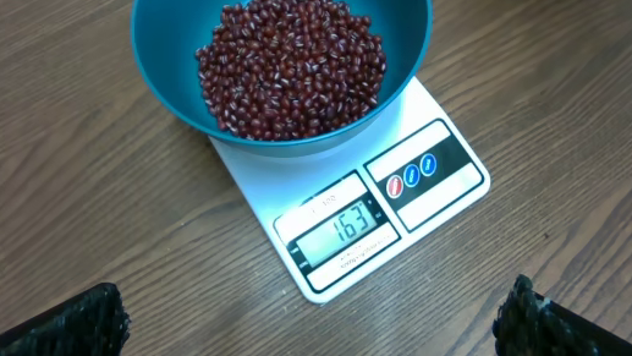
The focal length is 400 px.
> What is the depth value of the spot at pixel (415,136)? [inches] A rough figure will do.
Roughly 11 inches.
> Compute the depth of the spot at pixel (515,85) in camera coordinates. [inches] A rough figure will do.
I'd say 12 inches.
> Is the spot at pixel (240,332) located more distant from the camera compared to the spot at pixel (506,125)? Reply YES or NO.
NO.
